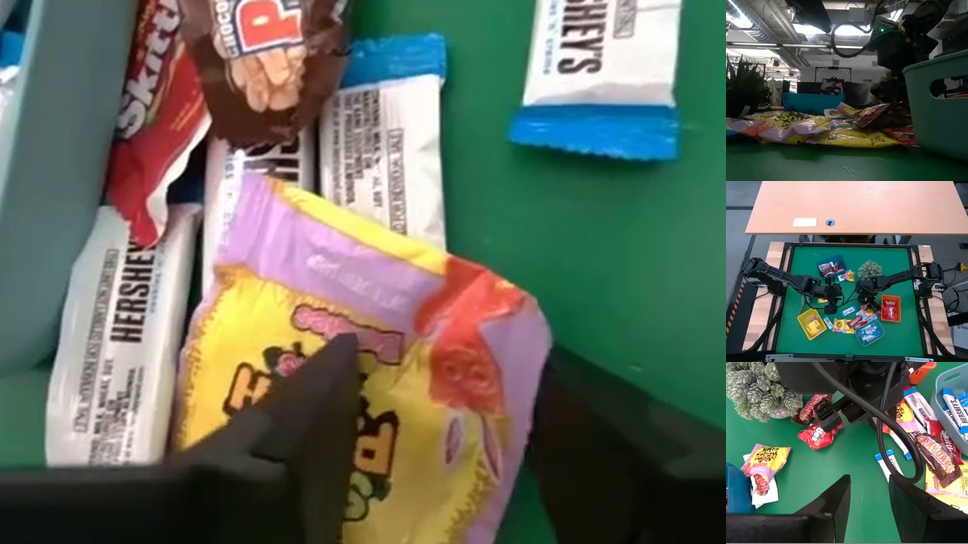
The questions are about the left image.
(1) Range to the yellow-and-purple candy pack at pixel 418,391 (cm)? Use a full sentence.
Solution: Seen from the camera, the yellow-and-purple candy pack at pixel 418,391 lies at a depth of 9.6 centimetres.
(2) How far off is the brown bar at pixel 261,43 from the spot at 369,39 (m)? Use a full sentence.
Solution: The distance of the spot at 369,39 from the brown bar at pixel 261,43 is about 0.032 metres.
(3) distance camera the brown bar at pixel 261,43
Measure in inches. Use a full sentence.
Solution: The z-distance from the camera to the brown bar at pixel 261,43 is 4.3 inches.
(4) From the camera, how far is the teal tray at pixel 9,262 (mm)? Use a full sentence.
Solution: Measured from the camera, the teal tray at pixel 9,262 is 116 millimetres away.
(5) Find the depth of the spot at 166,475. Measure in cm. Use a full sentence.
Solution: The estimated depth of the spot at 166,475 from the camera is 3.7 centimetres.
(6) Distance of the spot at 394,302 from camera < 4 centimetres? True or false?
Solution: false
